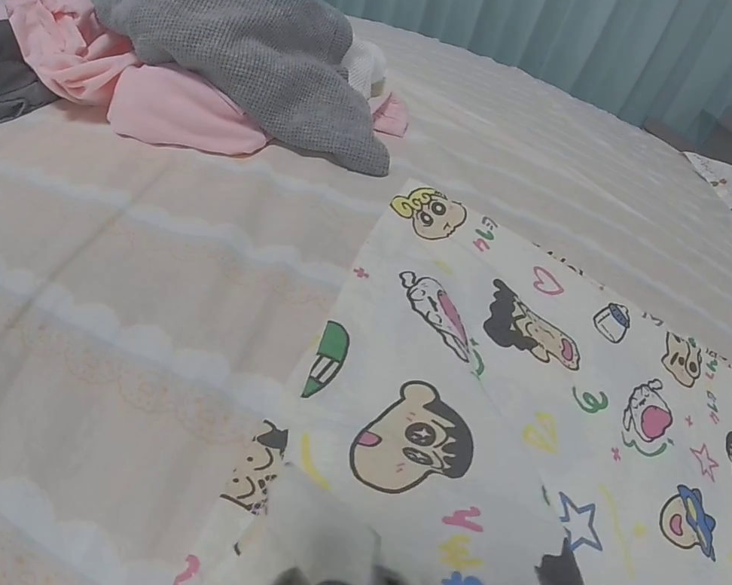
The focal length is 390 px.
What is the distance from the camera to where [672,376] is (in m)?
0.219

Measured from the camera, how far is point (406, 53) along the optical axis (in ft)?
2.356

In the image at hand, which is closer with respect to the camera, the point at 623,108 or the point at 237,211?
the point at 237,211

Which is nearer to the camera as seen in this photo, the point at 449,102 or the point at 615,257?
the point at 615,257

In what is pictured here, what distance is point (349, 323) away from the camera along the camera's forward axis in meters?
0.170

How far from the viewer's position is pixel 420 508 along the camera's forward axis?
10.2cm

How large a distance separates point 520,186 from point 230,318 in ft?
0.970

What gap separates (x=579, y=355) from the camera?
0.202 m

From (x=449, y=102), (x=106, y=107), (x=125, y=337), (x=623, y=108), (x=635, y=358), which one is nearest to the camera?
(x=125, y=337)

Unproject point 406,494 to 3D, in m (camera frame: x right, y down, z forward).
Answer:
(0.013, 0.060, 0.107)

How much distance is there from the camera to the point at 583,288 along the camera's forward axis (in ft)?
0.794

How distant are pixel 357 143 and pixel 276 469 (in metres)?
0.239

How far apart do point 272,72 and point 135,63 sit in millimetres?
109

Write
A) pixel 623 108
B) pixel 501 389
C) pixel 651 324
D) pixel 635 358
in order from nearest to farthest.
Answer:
pixel 501 389 → pixel 635 358 → pixel 651 324 → pixel 623 108

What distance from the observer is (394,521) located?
3.83 inches

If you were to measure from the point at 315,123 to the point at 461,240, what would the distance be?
0.140 m

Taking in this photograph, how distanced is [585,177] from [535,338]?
0.347m

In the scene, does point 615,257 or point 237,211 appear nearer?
point 237,211

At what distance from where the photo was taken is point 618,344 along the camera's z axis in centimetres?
22.0

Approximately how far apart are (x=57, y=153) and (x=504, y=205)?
13.55 inches

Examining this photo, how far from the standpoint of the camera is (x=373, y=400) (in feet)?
0.467

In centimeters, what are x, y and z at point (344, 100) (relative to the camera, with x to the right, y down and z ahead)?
(-1.5, -15.3, 30.2)

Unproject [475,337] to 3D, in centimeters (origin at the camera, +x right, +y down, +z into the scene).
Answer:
(5.3, 2.1, 18.7)
